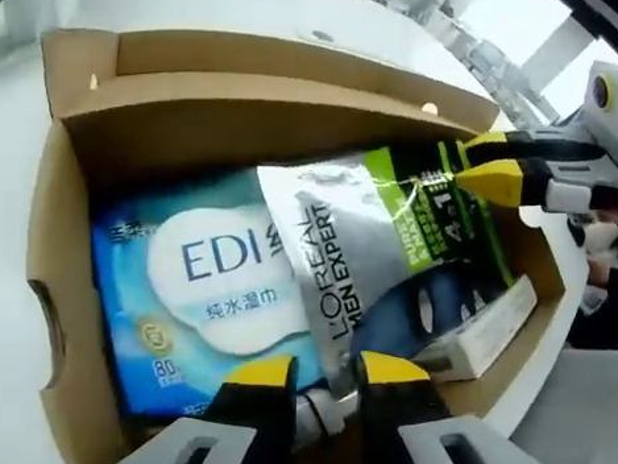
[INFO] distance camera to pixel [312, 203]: 14 centimetres.
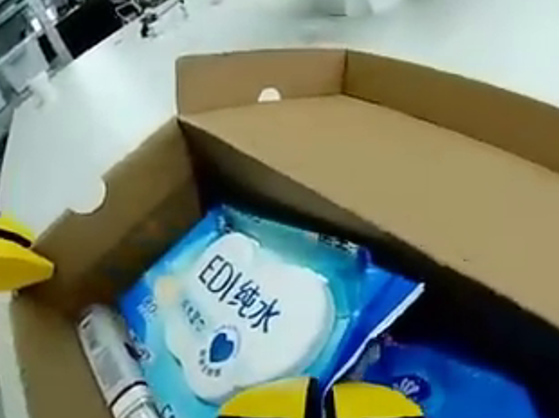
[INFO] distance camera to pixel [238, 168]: 19 centimetres.
